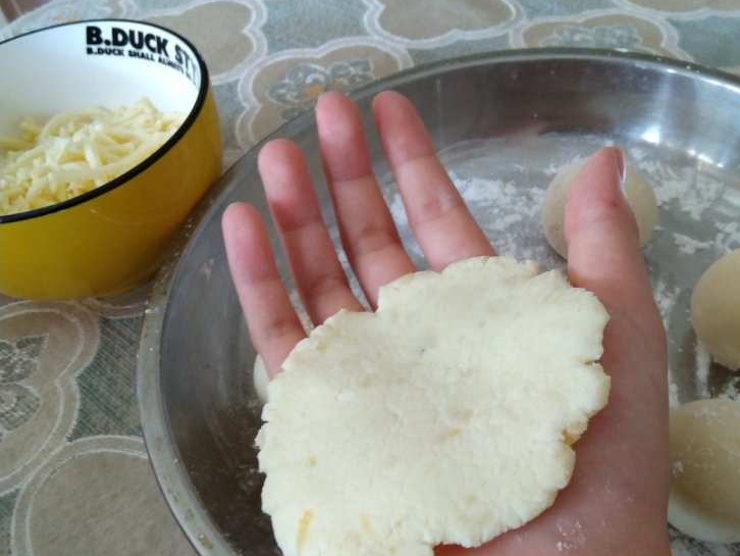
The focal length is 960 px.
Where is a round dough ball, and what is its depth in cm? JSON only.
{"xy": [727, 472], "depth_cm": 30.6}
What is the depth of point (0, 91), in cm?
41.1
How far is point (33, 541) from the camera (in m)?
0.332
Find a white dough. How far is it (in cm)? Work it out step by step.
Pixel: (430, 420)
Opposite edges: (277, 542), (590, 294)
Apparent size = √((590 − 277)² + (542 − 294)²) = 399 px
True size ≈ 11.6 cm
Distance from the camera = focal length × true size ÷ apparent size = 960 × 11.6 ÷ 399 = 27.9 cm
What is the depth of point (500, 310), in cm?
30.2
